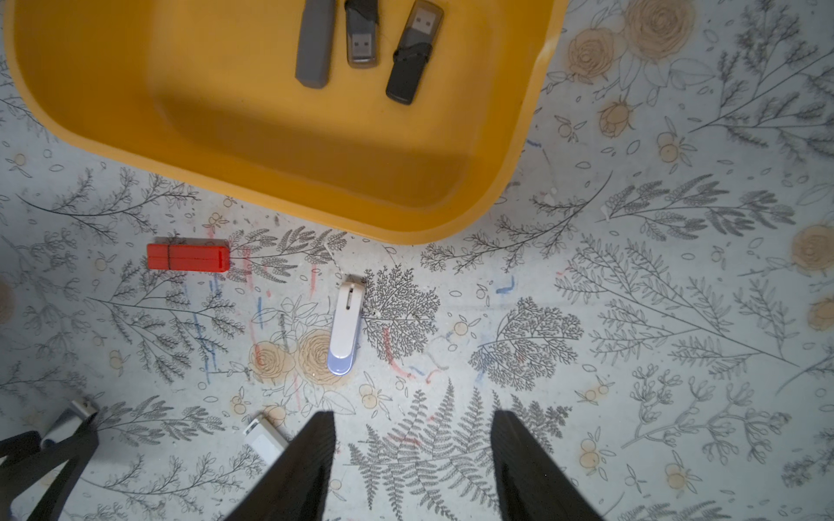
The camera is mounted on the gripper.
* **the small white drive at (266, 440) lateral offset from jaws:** Left 106 mm.
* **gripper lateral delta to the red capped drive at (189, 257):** Left 156 mm.
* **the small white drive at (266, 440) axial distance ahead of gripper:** 69 mm.
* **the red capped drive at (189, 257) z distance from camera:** 201 mm.
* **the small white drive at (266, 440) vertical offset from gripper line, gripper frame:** Down 112 mm.
